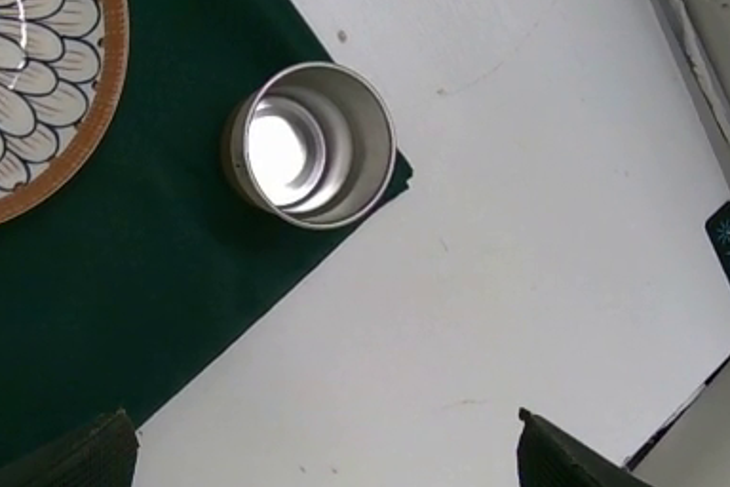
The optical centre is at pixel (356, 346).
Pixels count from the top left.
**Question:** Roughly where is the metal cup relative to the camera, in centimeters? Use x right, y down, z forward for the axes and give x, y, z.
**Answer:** (-2.7, -11.9, 43.9)

